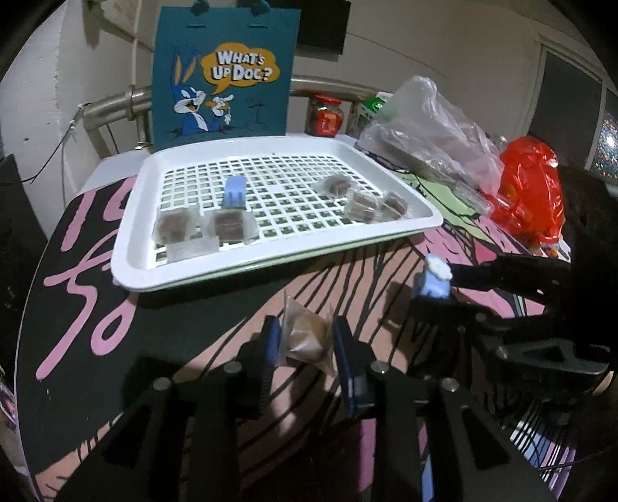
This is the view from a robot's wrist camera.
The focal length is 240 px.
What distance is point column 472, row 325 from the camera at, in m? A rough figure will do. 0.11
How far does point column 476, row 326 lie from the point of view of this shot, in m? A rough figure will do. 0.10
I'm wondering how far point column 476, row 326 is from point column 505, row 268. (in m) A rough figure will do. 0.07
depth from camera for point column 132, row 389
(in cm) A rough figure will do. 10
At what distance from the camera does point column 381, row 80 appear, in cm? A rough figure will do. 147
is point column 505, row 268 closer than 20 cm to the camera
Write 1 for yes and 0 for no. 1
